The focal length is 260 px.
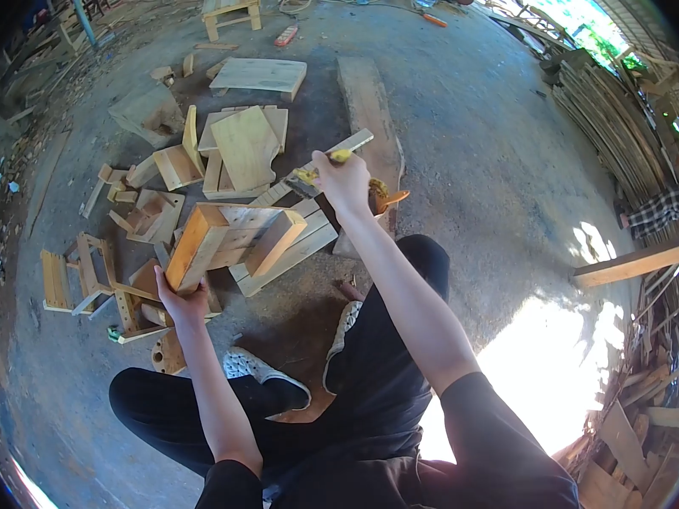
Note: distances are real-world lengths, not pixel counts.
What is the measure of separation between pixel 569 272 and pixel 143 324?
192.7 cm

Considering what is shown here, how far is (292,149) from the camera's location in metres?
0.869

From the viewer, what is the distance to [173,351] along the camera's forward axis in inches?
24.76

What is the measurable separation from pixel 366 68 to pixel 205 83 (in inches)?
29.18

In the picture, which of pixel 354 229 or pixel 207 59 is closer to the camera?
pixel 354 229

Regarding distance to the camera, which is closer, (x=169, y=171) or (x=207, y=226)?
(x=207, y=226)

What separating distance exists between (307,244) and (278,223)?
0.167 metres

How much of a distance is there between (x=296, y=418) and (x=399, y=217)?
0.756 m

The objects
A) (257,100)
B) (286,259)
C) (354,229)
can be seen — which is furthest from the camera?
(257,100)

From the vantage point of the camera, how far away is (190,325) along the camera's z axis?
0.413 meters

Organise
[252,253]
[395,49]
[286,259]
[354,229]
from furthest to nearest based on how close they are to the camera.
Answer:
[395,49] > [286,259] > [252,253] > [354,229]

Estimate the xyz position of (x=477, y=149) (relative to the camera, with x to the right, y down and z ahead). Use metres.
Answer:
(0.640, -0.496, 1.022)

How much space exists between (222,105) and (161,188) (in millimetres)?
435

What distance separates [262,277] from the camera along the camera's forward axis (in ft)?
2.315

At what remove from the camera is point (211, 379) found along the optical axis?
1.257ft

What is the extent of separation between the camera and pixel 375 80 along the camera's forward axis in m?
0.931

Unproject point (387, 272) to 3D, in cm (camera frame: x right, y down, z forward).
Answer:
(6.4, 2.4, 34.5)

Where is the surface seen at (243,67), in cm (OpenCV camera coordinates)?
(-42.2, -83.1, 87.8)

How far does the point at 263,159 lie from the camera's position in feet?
2.531

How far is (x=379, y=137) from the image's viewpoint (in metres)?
0.860

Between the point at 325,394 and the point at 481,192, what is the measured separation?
3.240ft

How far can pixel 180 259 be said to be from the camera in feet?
1.350
